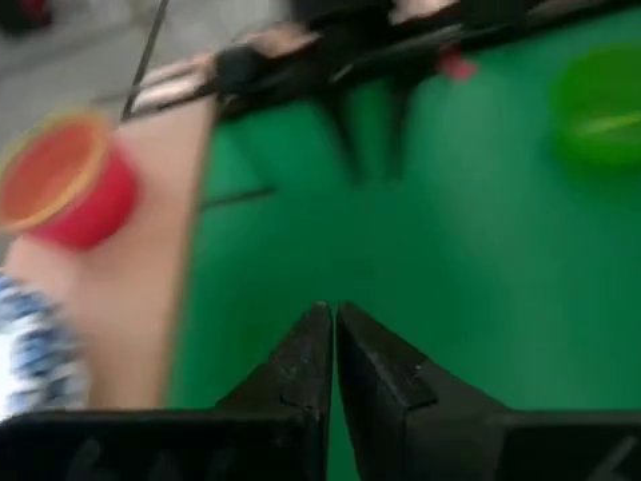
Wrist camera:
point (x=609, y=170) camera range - 392 mm
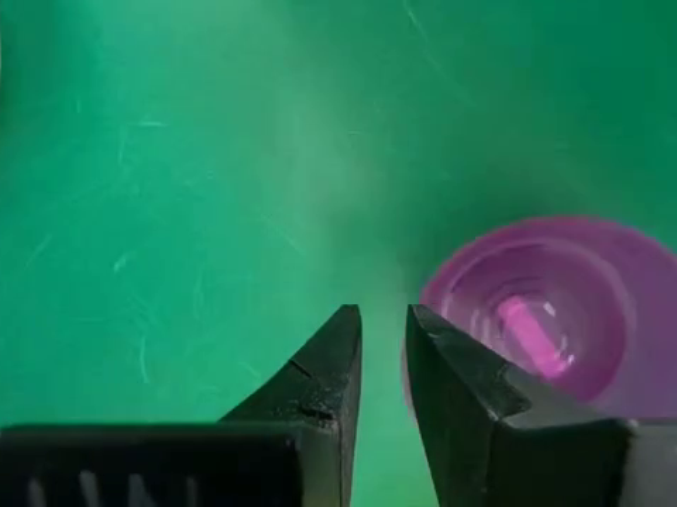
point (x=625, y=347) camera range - 222 mm
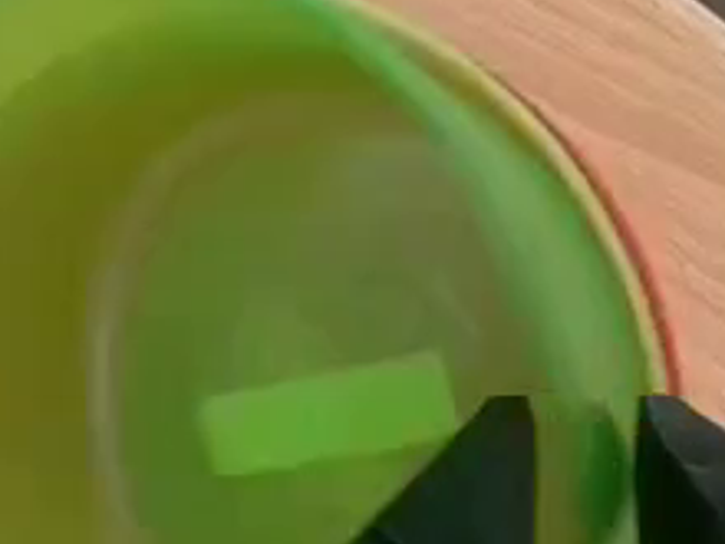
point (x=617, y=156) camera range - 197 mm
